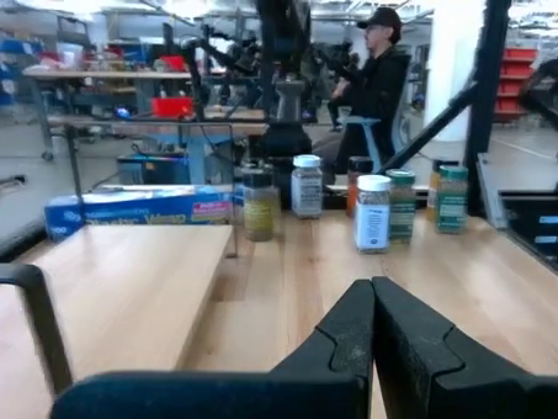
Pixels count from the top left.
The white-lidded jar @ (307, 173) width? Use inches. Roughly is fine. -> I'd estimate 2 inches.
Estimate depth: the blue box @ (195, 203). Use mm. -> About 645 millimeters from the camera.
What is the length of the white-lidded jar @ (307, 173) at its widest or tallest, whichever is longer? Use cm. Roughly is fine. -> 11 centimeters end to end.
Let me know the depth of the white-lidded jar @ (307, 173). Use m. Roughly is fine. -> Depth: 0.68 meters.
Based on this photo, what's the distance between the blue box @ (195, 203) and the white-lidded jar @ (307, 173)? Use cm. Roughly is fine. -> About 19 centimeters, straight-line.
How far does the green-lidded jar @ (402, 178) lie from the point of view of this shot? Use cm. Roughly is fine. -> About 59 centimeters from the camera.
